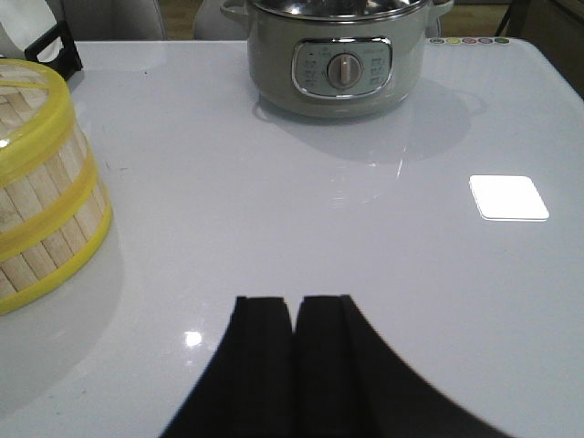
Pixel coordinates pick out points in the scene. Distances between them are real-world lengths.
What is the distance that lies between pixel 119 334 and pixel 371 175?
310 mm

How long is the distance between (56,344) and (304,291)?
207 mm

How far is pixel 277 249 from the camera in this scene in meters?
0.432

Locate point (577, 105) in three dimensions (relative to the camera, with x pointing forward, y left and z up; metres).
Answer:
(0.630, -0.401, 0.143)

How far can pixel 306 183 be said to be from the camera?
50.8 cm

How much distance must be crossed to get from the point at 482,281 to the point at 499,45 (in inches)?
21.84

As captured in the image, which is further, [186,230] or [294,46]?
[294,46]

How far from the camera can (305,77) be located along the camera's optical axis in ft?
1.788

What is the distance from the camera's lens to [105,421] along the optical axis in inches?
12.57

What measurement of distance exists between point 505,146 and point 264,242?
1.094ft

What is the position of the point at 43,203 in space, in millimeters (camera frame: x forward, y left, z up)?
(372, 201, 4)

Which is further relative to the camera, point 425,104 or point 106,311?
point 425,104

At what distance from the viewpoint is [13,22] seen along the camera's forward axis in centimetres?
65.9

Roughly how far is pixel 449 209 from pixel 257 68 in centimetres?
30.7

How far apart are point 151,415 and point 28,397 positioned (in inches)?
3.77

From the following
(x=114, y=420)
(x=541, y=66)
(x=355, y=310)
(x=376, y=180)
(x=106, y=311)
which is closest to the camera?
(x=355, y=310)

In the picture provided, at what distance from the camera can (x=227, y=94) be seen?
681mm

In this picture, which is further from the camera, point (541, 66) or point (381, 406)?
point (541, 66)

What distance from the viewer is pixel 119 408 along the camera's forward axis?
0.326 meters

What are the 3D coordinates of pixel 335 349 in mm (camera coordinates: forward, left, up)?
(94, -10, -29)

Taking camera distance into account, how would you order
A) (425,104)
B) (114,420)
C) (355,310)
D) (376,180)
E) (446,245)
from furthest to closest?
(425,104) > (376,180) > (446,245) > (114,420) > (355,310)

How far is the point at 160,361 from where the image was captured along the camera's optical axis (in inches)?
13.86

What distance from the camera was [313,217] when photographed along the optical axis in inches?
18.28
